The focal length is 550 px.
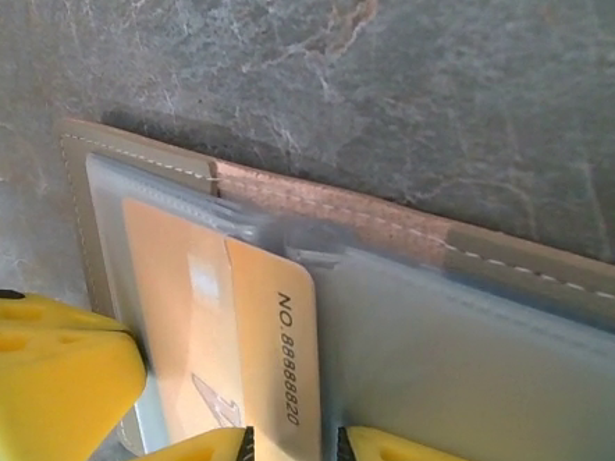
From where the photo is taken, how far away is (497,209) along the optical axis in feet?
0.22

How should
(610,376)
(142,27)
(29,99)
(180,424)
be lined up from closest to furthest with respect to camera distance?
(610,376)
(142,27)
(180,424)
(29,99)

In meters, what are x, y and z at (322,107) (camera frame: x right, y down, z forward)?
(0.002, -0.018, 0.081)

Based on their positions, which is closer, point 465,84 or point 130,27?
point 465,84

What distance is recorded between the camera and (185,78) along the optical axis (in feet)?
0.33

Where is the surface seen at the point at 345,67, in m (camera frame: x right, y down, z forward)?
(0.005, -0.022, 0.076)

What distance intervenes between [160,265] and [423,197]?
6.4cm

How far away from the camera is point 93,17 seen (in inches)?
4.53

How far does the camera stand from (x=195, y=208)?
0.10m

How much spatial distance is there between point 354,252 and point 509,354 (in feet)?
0.08

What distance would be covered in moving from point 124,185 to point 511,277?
0.08 m

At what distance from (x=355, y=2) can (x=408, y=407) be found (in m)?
0.06

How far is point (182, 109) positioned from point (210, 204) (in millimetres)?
20

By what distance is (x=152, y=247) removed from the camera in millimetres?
116

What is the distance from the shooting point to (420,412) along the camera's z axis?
0.08 metres

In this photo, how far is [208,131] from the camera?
101mm

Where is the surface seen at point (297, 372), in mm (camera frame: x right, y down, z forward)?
(-2, 24, 92)

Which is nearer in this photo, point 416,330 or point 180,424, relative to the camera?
point 416,330

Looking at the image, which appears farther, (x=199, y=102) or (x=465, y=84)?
(x=199, y=102)

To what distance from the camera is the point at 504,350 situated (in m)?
0.07

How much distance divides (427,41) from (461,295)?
3.2 centimetres

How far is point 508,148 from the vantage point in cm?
6.4

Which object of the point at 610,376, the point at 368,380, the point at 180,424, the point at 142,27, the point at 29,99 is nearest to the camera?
the point at 610,376
